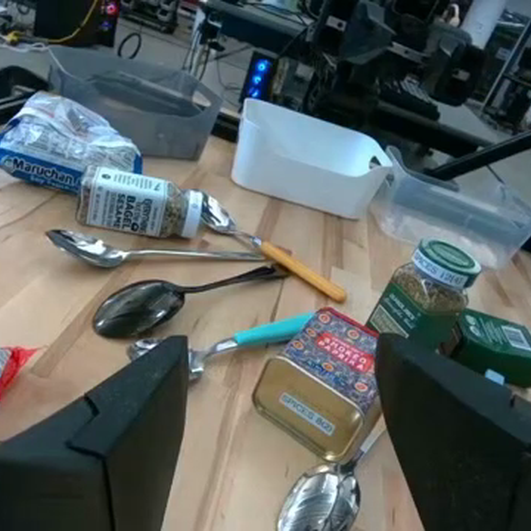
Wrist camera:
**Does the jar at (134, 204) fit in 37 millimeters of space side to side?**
No.

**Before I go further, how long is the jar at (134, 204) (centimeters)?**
Around 10.5 centimeters.

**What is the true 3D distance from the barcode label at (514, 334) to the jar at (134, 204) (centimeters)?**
Around 35.5 centimeters.

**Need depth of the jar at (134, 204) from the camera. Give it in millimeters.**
Around 415 millimeters.

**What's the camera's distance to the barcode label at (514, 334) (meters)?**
Around 0.425 meters.

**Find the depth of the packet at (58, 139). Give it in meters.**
Around 0.439 meters.

